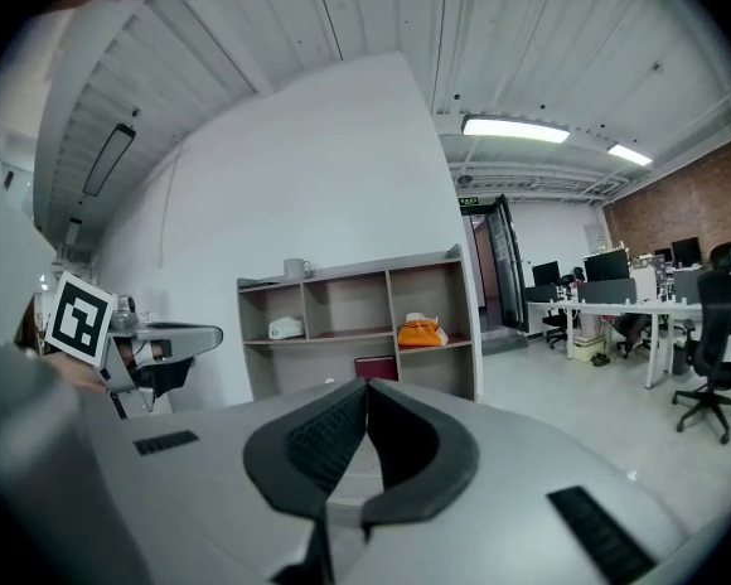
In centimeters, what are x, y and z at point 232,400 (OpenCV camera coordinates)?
(-72.0, 58.4, 83.9)

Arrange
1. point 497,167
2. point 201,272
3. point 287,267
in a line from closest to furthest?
point 287,267
point 201,272
point 497,167

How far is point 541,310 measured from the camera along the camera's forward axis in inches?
106.39

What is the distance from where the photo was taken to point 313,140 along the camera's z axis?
31.99 inches

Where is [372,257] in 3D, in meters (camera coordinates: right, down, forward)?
(0.027, -0.139, 0.750)

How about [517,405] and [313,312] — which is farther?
[517,405]

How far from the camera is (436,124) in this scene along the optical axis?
147.9cm

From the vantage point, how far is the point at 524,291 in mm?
2572

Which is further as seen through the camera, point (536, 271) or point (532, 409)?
point (536, 271)

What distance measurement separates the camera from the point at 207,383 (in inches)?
34.17

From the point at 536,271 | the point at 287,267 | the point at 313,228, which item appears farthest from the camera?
the point at 536,271

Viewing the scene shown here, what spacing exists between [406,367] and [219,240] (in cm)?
112.8

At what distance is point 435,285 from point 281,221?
737mm

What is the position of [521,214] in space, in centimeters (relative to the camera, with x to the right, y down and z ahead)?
(291.9, -145.1, 280.6)

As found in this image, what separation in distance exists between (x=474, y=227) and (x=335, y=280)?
3926 mm

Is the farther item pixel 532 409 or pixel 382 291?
pixel 532 409

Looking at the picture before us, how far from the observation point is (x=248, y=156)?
0.874 meters

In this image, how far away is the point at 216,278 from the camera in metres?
0.873

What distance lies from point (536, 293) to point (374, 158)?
125.58 inches

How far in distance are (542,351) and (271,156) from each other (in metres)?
3.934

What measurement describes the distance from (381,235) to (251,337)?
2.298ft

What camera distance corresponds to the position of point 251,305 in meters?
0.773

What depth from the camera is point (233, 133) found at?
2.995ft
